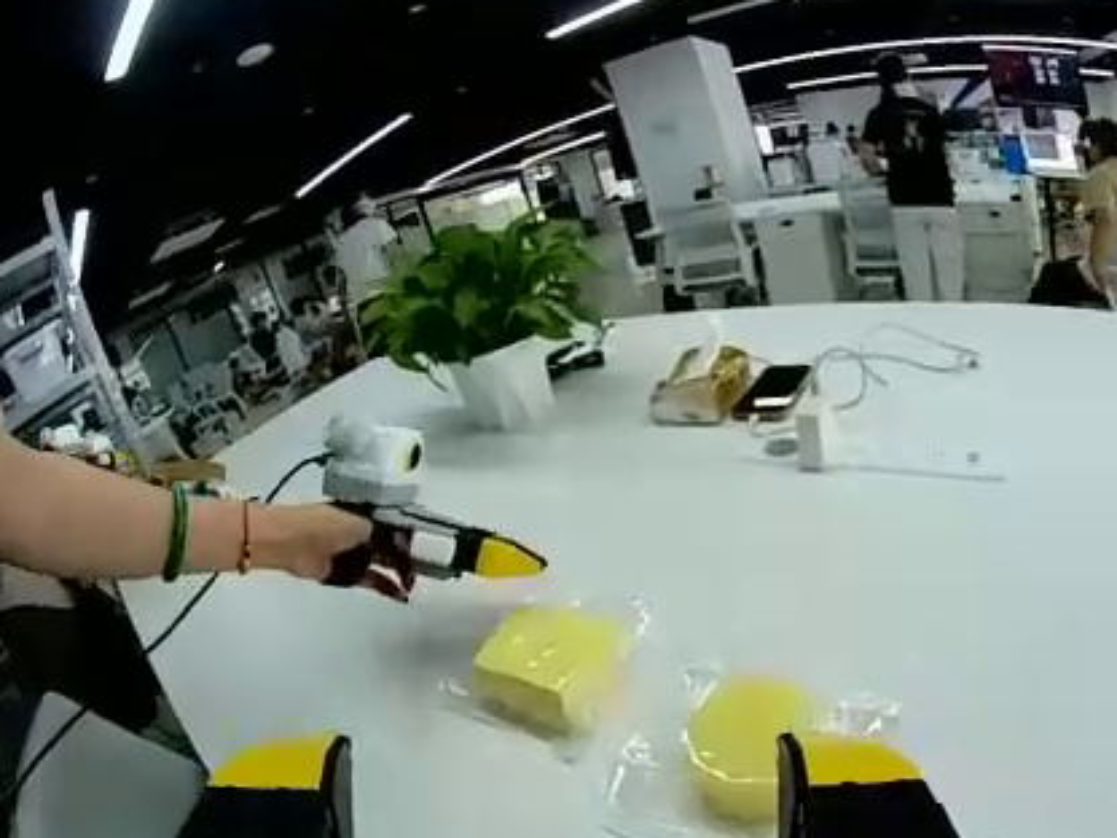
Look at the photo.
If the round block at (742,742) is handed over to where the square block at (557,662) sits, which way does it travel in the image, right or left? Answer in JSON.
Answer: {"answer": "left"}
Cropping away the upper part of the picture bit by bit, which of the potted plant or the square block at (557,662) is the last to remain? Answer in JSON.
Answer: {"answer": "the square block"}
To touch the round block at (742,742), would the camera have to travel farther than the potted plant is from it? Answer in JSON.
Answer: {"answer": "no"}
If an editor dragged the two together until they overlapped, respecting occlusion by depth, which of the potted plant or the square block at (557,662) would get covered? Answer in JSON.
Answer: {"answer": "the potted plant"}
